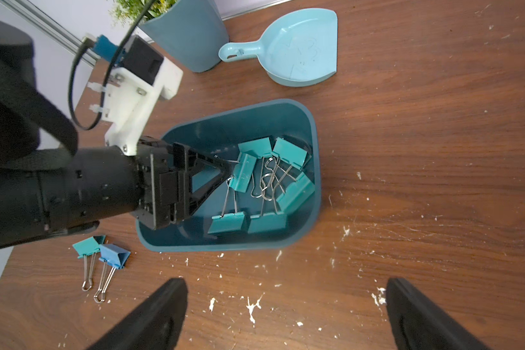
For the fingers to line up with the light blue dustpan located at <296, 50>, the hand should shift 3.6 cm to the right.
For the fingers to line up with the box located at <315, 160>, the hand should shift 4.3 cm to the right.
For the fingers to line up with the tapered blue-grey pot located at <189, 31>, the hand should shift 14.4 cm to the left.
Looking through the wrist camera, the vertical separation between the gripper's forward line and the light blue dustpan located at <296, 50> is 8.9 cm up.
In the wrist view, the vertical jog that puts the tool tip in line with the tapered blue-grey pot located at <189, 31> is 11.7 cm up.
